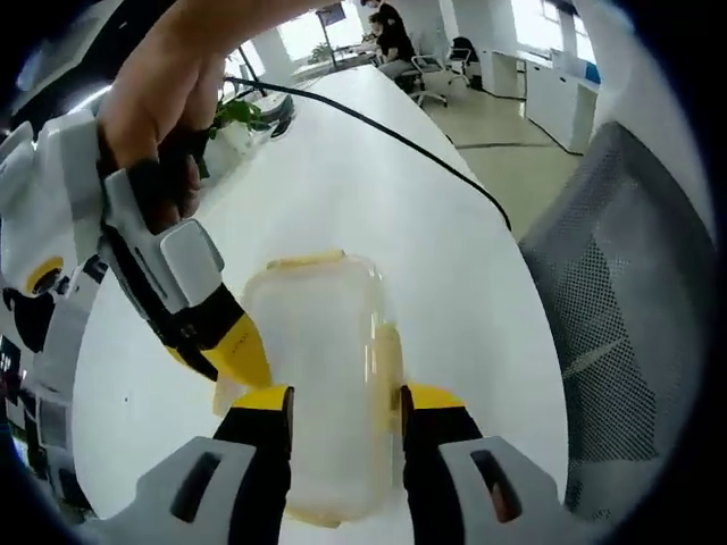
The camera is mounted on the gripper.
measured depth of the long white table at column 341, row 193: 33.0 centimeters
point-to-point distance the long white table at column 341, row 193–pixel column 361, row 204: 4.5 centimeters
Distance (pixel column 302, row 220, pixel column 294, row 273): 8.6 centimeters
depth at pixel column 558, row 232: 16.6 centimeters
